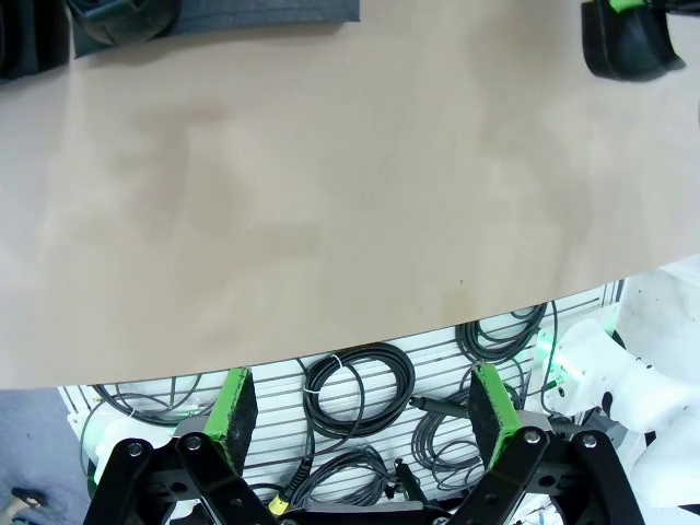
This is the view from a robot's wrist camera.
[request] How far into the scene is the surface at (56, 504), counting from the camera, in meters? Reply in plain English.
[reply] The camera is separated from the surface at (56, 504) by 1.414 m.
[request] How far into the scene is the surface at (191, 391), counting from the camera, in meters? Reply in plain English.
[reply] The camera is separated from the surface at (191, 391) by 0.529 m.
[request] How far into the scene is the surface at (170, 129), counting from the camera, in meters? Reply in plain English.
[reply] The camera is separated from the surface at (170, 129) by 0.295 m.
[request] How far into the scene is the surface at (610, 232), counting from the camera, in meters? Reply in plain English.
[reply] The camera is separated from the surface at (610, 232) by 0.448 m.
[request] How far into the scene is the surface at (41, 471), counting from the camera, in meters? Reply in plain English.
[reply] The camera is separated from the surface at (41, 471) by 1.325 m.
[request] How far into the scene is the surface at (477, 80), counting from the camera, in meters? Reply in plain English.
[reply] The camera is separated from the surface at (477, 80) by 0.342 m.
